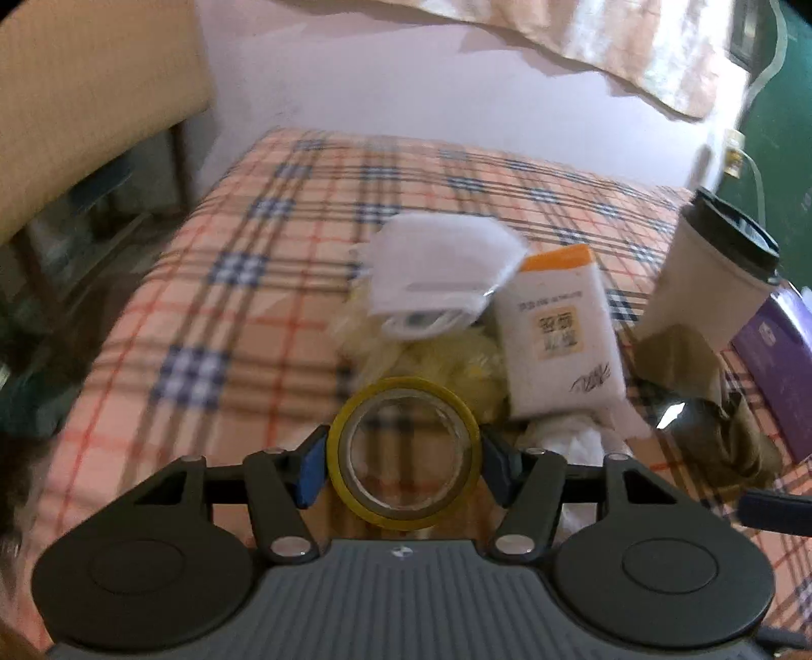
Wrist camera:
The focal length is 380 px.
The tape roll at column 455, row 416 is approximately 6 centimeters in width.
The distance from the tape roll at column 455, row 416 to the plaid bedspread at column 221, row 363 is 13 centimeters.
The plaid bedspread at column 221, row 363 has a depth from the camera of 19 centimeters.
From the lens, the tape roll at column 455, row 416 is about 14 centimeters away.
